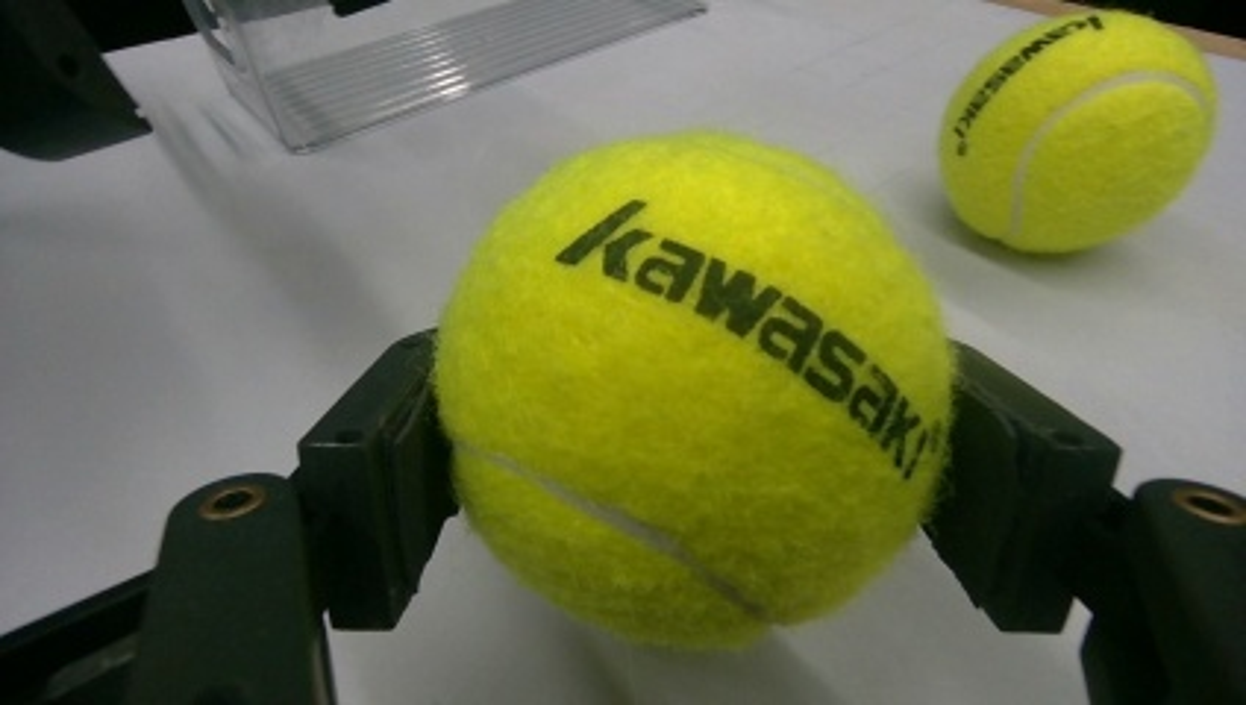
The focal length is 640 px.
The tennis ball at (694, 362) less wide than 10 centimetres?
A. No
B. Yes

B

